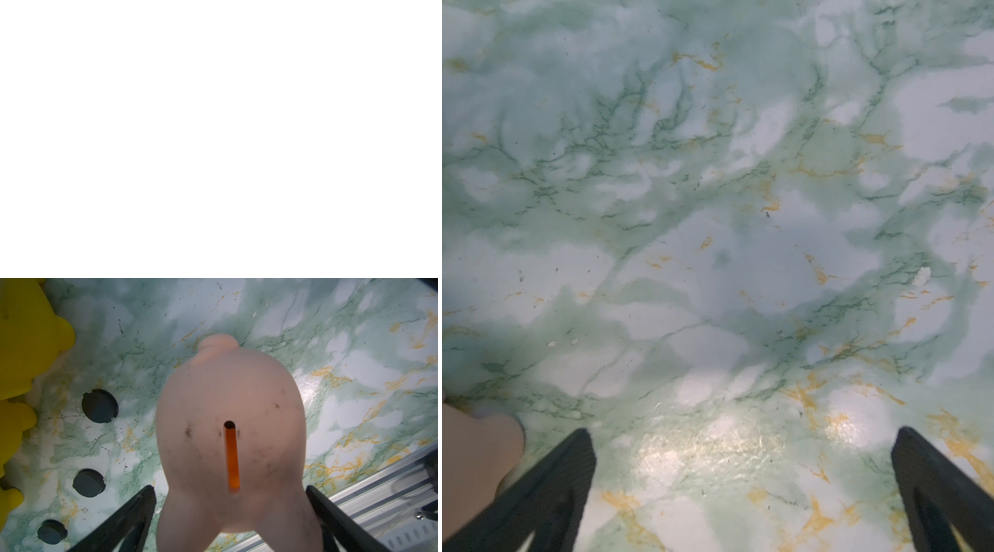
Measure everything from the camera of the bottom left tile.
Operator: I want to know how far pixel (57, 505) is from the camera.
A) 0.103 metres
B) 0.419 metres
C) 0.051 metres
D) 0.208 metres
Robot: D
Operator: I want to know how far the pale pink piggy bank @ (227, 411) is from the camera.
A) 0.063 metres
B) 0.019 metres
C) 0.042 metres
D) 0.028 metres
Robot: A
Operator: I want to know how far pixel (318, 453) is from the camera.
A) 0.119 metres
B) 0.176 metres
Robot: B
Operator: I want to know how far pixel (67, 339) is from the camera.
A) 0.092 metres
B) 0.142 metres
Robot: B
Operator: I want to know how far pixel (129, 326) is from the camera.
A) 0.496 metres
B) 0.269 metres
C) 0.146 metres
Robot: C
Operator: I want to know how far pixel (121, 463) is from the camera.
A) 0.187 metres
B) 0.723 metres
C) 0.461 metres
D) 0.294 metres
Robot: A
